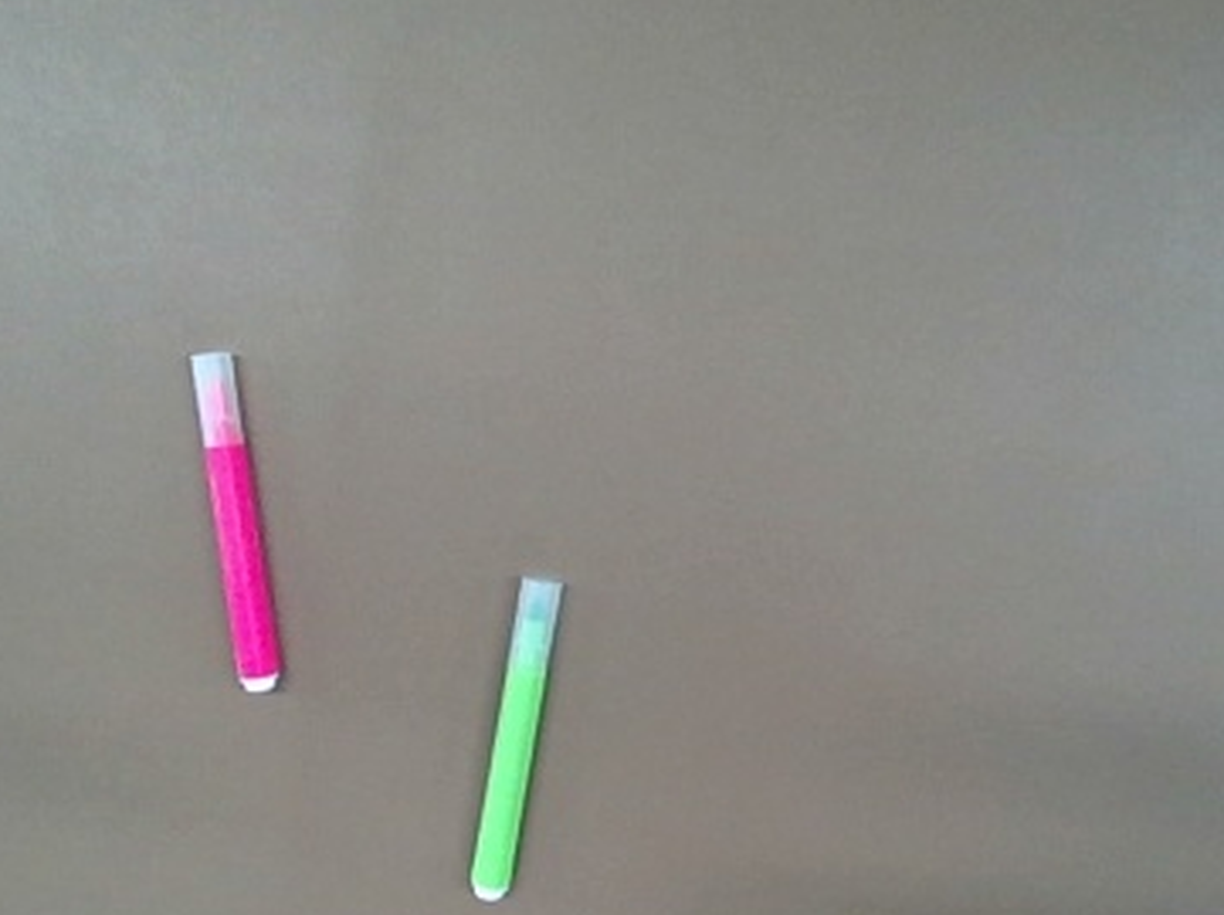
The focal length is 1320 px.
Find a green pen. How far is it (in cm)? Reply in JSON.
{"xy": [537, 594], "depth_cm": 51.1}
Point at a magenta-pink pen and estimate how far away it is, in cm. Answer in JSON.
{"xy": [242, 567], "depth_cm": 51.1}
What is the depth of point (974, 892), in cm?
52.6
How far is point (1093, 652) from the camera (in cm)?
50.4
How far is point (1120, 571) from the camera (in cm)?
49.7
